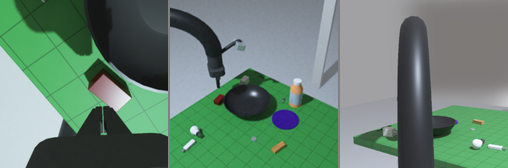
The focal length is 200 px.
Q: Taking the spot at pixel (x=128, y=54) as the closer one, how much farther is the spot at pixel (x=4, y=83) in cm?
A: approx. 102.0 cm
Q: The spot at pixel (x=8, y=149) farther than the spot at pixel (x=162, y=118) by in cm?
A: approx. 116.0 cm
Q: Need depth of the spot at pixel (x=79, y=12) from the camera. (in cm)
A: approx. 21.7 cm
Q: What depth would a depth sensor at the camera report for the block at (x=109, y=90) in cm?
A: approx. 22.7 cm
Q: Tell me which of the spot at pixel (x=165, y=86) and the spot at pixel (x=69, y=62) sits nearer to the lens.
A: the spot at pixel (x=165, y=86)
Q: The spot at pixel (x=128, y=54) from the spot at pixel (x=162, y=118), distance in cm?
A: approx. 11.1 cm
